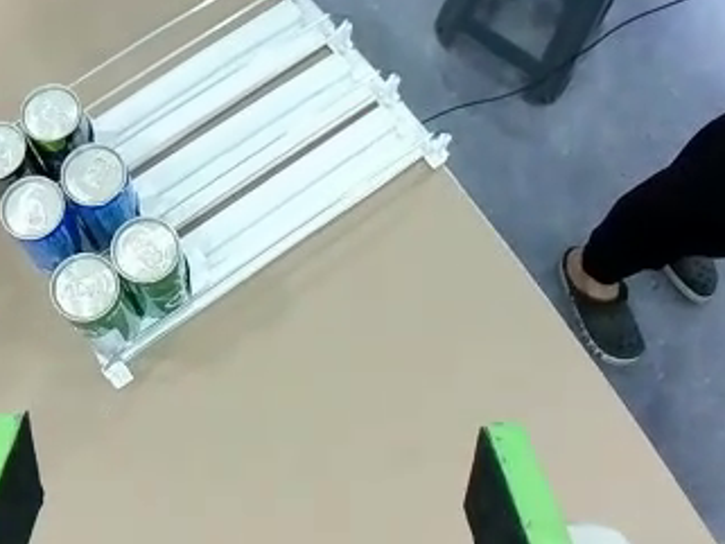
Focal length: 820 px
Depth comparison of the spot at pixel 267,91 and the spot at pixel 432,91: the farther is the spot at pixel 432,91.
From the lens, the spot at pixel 425,21 is about 74 inches away.
The spot at pixel 25,147 lies at a distance from the spot at pixel 105,91 of about 7 inches.
